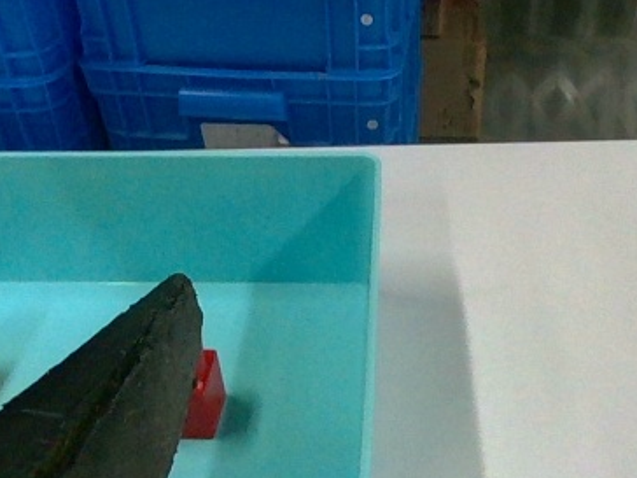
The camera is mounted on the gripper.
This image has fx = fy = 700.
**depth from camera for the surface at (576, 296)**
46.0 cm

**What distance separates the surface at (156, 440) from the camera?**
8.5 cm

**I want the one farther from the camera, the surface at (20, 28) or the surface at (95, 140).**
the surface at (95, 140)

